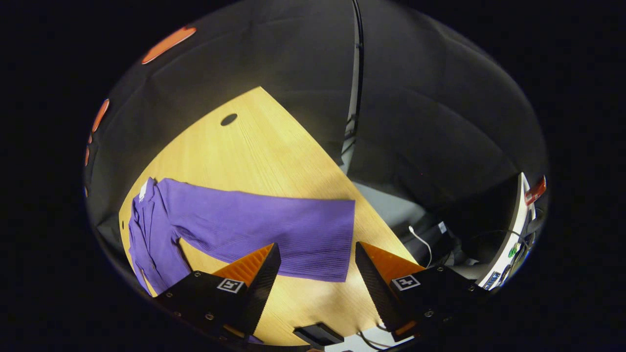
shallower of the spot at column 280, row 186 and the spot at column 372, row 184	spot at column 280, row 186
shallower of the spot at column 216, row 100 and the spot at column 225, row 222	spot at column 225, row 222
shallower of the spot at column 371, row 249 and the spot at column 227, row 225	spot at column 371, row 249
